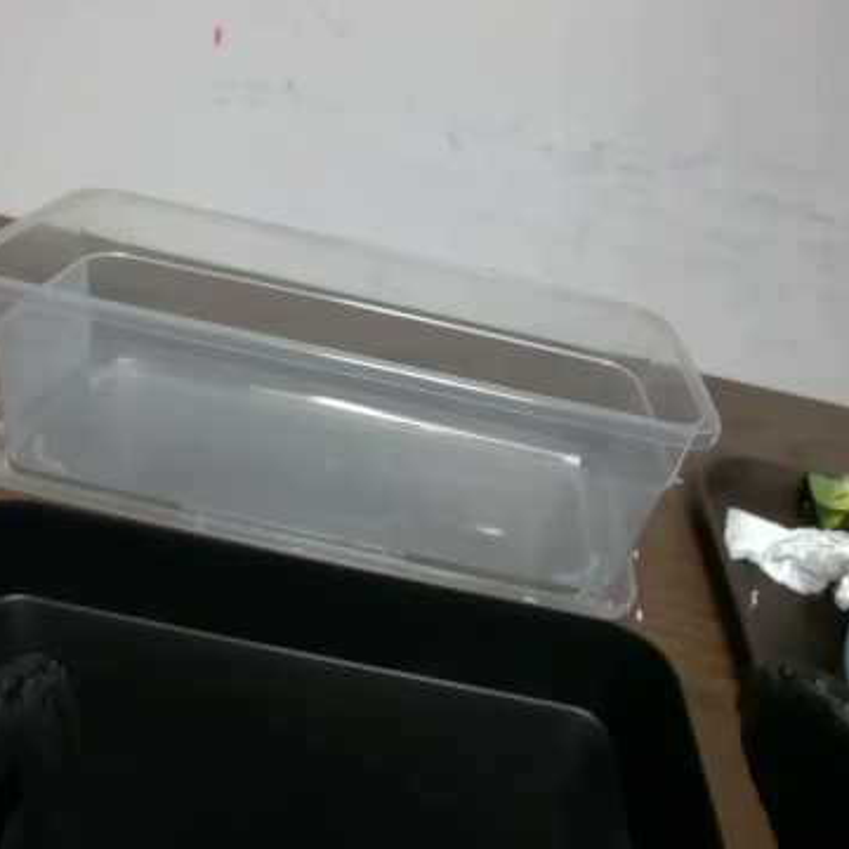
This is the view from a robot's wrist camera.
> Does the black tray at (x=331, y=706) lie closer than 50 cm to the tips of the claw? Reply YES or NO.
YES
